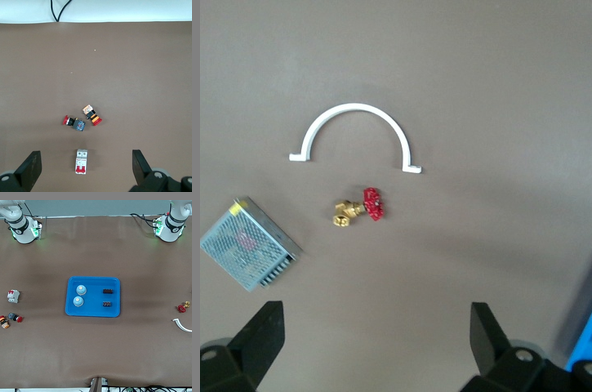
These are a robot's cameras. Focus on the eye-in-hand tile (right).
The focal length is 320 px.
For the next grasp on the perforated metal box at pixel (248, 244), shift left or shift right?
left

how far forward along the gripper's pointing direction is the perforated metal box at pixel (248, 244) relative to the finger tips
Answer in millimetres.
332

